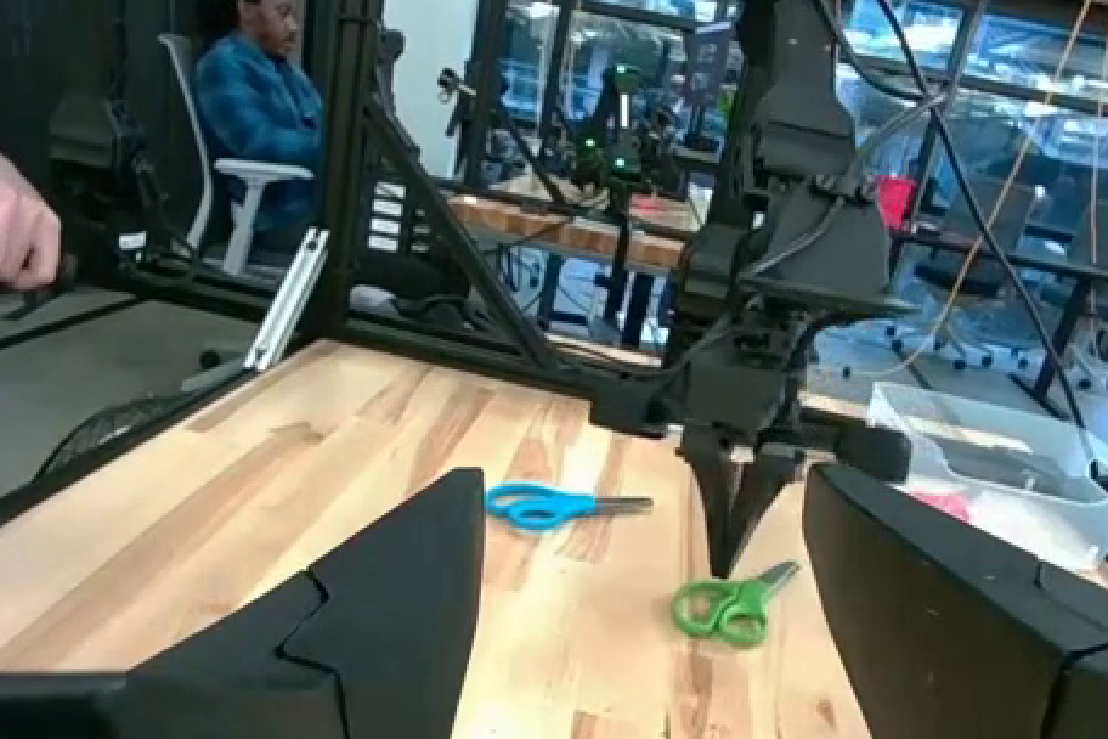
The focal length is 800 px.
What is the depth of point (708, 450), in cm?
45.9
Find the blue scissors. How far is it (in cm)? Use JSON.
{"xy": [530, 504], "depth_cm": 54.1}
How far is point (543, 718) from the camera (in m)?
0.37
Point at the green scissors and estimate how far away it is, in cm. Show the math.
Pixel: (720, 608)
Endpoints: (734, 584), (748, 645)
Span in pixels = sqrt((748 - 734)**2 + (645 - 584)**2) = 63 px
True span ~ 3.8 cm
Depth = focal length * true span / span in pixels = 800 * 3.8 / 63 = 48.3 cm
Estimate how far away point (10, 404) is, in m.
2.18
